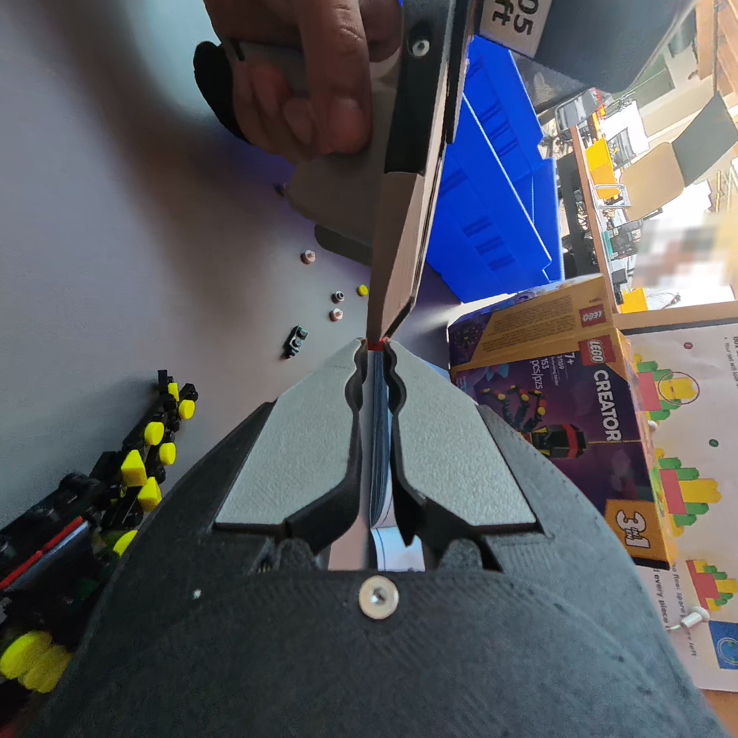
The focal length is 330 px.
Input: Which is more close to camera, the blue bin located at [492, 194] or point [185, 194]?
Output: Point [185, 194], by the look of it.
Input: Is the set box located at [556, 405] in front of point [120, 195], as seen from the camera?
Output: No
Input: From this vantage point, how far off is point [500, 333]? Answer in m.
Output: Roughly 0.29 meters from the viewpoint.
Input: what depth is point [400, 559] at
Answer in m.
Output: Somewhere near 0.22 meters.
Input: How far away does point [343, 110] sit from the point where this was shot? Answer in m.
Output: Estimated at 0.12 meters.
